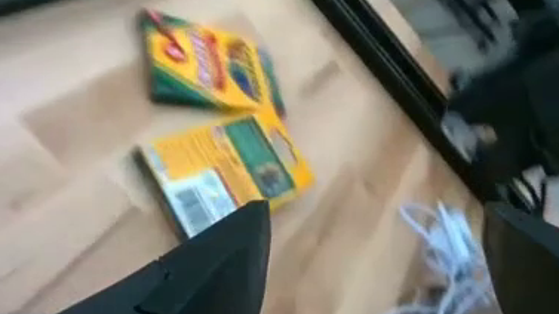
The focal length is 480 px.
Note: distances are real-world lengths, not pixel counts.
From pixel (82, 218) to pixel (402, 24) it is 20.3in.
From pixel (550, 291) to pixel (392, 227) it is 13.8in.
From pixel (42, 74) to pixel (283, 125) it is 6.9in.
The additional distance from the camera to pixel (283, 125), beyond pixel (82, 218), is 5.2in.
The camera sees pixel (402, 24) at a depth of 25.3in.
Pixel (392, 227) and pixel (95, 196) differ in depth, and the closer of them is pixel (95, 196).
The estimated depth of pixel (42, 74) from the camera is 11.1in.
